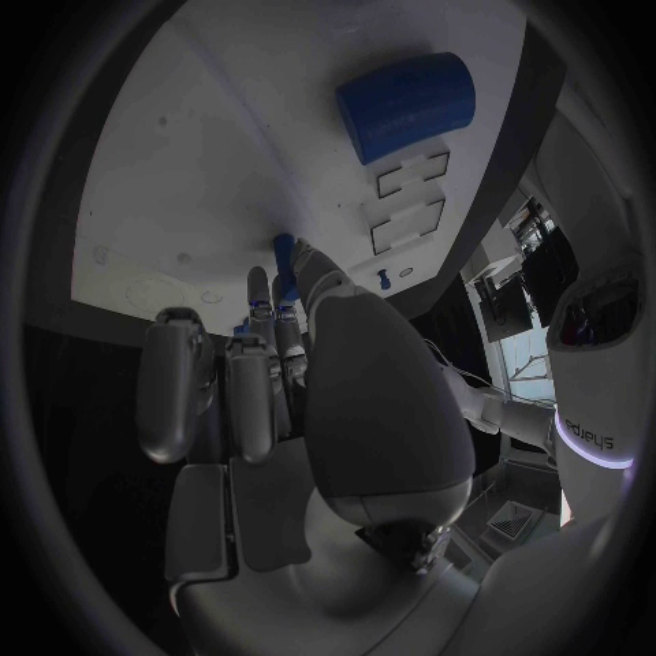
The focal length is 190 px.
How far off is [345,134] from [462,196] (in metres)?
0.143

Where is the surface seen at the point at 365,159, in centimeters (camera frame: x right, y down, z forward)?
(1.9, -6.1, 6.9)

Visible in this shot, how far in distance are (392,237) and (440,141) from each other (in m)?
0.076

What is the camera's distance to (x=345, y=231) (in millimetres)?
157

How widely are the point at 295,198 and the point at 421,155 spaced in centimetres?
9.0

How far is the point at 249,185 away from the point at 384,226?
102 millimetres

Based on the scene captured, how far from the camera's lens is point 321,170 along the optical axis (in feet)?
0.320

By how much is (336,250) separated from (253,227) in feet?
0.299

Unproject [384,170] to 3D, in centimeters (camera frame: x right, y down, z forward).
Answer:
(4.1, -8.4, 10.2)

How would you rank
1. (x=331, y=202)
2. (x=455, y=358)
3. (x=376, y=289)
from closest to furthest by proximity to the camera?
1. (x=331, y=202)
2. (x=376, y=289)
3. (x=455, y=358)

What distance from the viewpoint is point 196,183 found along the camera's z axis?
0.226 feet

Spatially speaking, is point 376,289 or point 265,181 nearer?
point 265,181

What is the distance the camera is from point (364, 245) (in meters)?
0.183

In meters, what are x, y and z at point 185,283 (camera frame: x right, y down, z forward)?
(-0.133, -0.034, 0.145)

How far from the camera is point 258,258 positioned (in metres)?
0.140

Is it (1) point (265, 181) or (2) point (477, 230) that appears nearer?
(1) point (265, 181)

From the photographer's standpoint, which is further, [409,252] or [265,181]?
[409,252]

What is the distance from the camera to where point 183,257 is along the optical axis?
0.343 feet

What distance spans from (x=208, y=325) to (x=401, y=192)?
0.873ft

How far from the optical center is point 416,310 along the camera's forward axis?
58.4 centimetres

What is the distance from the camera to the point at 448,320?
1.168 m

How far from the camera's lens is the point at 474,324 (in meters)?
1.122

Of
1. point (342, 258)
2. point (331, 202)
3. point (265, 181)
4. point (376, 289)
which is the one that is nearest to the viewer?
point (265, 181)
